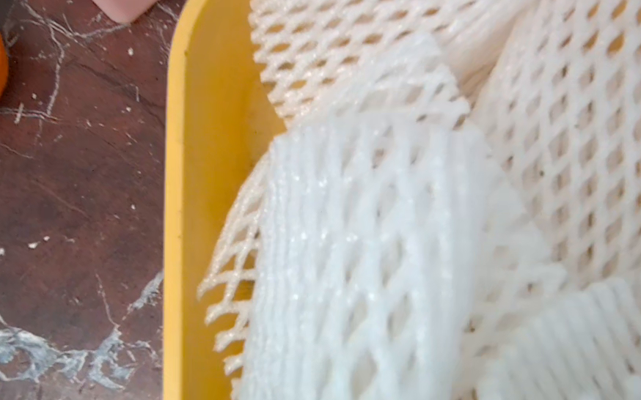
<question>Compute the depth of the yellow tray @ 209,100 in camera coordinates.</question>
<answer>It's roughly 17.1 cm from the lens.</answer>
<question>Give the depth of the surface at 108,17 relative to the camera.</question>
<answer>About 24.3 cm.</answer>
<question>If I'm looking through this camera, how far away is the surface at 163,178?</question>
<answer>Somewhere near 22.3 cm.</answer>
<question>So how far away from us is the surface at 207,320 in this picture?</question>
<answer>Looks like 15.2 cm.</answer>
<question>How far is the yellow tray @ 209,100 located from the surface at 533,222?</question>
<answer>Looks like 10.9 cm.</answer>
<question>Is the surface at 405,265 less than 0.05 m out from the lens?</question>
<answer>no</answer>
